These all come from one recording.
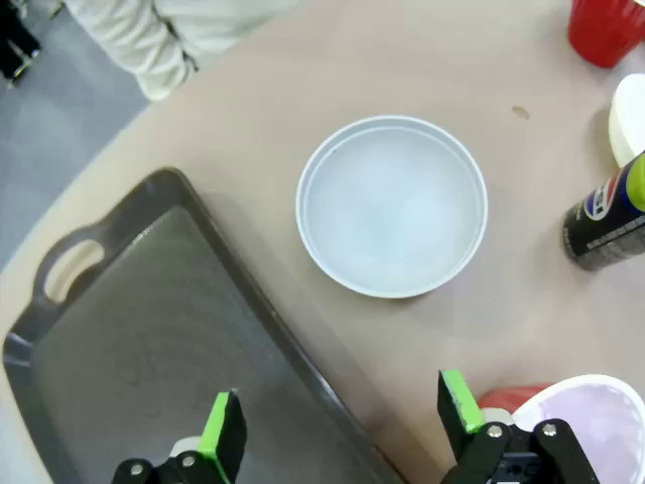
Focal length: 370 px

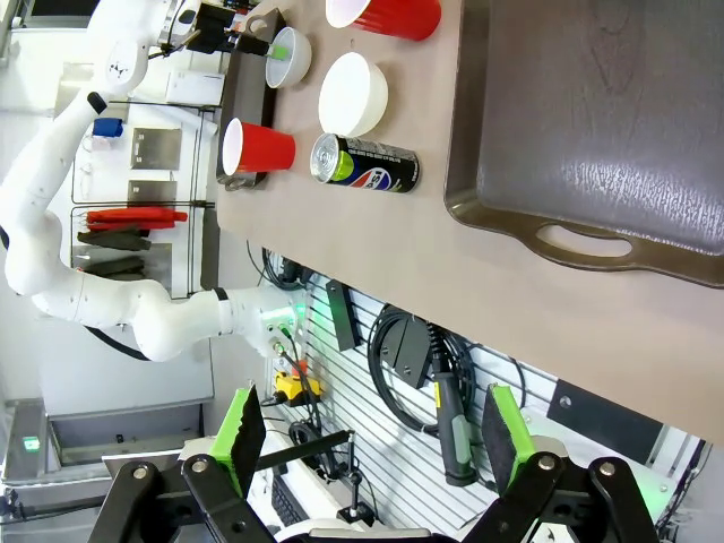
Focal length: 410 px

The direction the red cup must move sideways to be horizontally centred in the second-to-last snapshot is left.
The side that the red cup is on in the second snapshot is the left.
